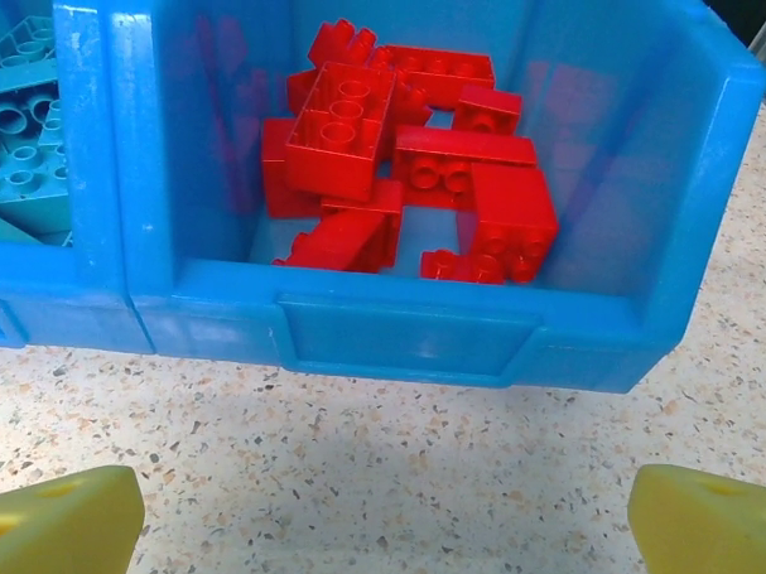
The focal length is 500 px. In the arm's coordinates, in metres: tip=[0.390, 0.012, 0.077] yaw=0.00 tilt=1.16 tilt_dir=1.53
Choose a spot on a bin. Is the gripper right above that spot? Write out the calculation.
Bin: pixel (401, 341)
Where the gripper would land: (361, 572)
Gap right in the image ≈ 0.009 m
Gap up in the image ≈ 0.054 m
Image right, in the arm's axes = (cos(yaw), sin(yaw)) = (cos(0.00), sin(0.00)) = (1.000, 0.000)
Image up, in the arm's axes = (-sin(yaw), cos(yaw)) = (0.000, 1.000)
Move = gap right × image right + gap up × image up = 0.009 × (1.000, 0.000) + 0.054 × (0.000, 1.000) = (0.009, 0.054) m
Target = tip + move = (0.390, 0.012) + (0.009, 0.054) = (0.399, 0.066) m
Distance to move = √(0.009² + 0.054²) = 0.055 m
Lined up (within 0.02 m)? 0.055 ≥ 0.02, so no
